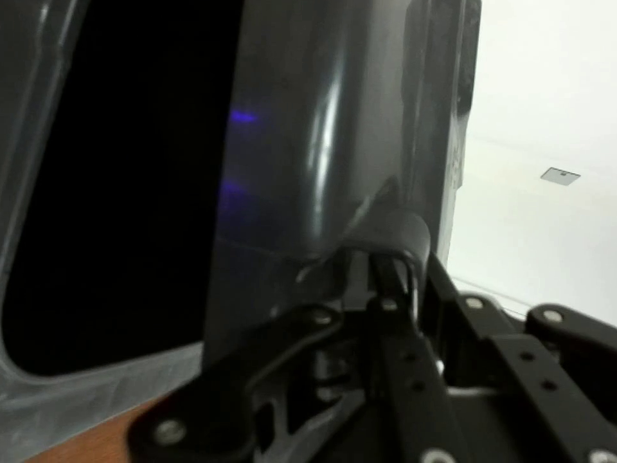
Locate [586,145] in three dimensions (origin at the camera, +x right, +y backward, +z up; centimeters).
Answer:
(91.0, -153.3, 28.1)

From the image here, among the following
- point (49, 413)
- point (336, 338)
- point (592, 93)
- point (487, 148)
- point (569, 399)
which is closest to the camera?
point (569, 399)

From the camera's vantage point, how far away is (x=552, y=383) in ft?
0.290

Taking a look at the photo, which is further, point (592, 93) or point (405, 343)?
point (592, 93)

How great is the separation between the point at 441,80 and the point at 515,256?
217.1 centimetres

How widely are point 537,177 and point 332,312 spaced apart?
2.102 meters

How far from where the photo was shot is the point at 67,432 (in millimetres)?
228

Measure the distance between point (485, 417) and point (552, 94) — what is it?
142.8 centimetres

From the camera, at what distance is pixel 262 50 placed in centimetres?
14.5

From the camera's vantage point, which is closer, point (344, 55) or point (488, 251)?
point (344, 55)

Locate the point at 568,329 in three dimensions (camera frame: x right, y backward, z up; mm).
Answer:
(63, -113, -24)

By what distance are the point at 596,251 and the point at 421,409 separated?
7.665 ft

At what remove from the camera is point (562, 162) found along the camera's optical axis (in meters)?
1.731

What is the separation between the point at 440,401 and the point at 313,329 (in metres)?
0.039

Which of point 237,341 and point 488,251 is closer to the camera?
point 237,341

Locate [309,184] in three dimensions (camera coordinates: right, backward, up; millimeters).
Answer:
(0, -145, 14)

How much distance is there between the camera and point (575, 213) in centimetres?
207.0

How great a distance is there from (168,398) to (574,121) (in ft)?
5.200

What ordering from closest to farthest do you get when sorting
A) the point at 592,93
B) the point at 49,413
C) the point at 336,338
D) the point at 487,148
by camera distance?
the point at 336,338
the point at 49,413
the point at 592,93
the point at 487,148

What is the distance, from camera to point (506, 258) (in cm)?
217.8

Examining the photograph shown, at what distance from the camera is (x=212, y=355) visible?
140 millimetres

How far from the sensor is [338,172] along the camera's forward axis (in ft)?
0.492

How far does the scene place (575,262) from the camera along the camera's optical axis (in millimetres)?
2085
